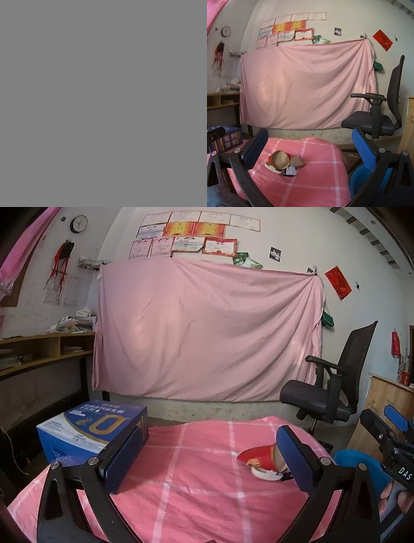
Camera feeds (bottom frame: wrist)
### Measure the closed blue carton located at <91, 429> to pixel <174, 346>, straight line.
Around 99.1 cm.

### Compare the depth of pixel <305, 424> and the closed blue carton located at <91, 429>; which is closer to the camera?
The closed blue carton located at <91, 429> is in front.

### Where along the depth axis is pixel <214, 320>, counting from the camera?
Its depth is about 106.8 cm.

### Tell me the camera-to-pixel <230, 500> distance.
I'd estimate 16.6 cm.

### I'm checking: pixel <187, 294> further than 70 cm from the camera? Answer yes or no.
yes

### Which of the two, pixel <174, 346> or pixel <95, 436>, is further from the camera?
It's pixel <174, 346>.

